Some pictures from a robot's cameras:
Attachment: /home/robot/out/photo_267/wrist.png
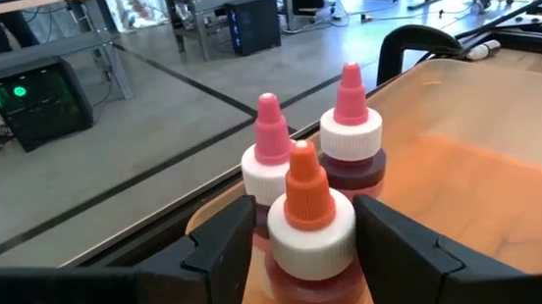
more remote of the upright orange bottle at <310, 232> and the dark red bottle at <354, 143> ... the dark red bottle
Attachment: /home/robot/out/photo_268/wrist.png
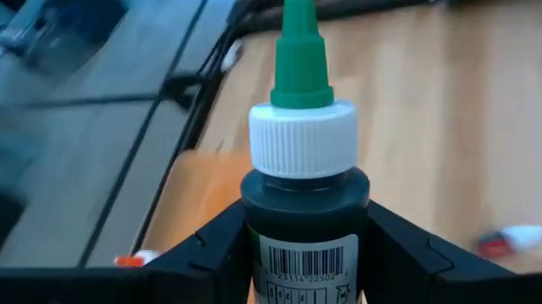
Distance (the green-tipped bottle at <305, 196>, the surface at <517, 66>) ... 13.8 in
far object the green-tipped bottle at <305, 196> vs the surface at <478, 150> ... the surface at <478, 150>
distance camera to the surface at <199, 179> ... 17.2 in
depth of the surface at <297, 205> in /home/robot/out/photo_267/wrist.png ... 3.5 in
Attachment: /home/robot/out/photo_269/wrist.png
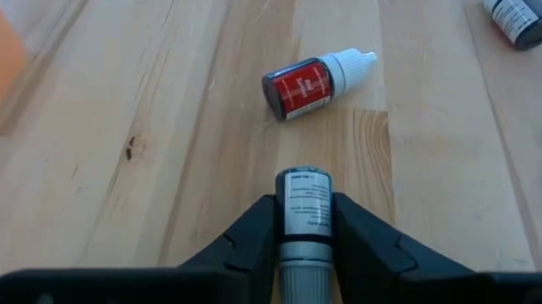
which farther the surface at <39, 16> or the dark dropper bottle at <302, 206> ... the surface at <39, 16>
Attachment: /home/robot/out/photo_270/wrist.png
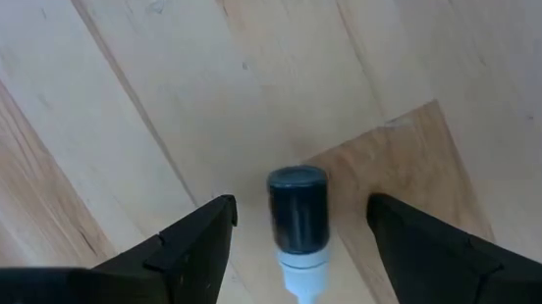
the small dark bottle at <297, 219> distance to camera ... 3.5 in
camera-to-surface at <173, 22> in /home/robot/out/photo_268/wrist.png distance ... 99.5 in
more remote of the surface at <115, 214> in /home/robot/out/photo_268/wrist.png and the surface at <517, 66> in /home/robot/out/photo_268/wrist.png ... the surface at <115, 214> in /home/robot/out/photo_268/wrist.png
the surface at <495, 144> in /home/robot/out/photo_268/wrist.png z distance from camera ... 11.3 in
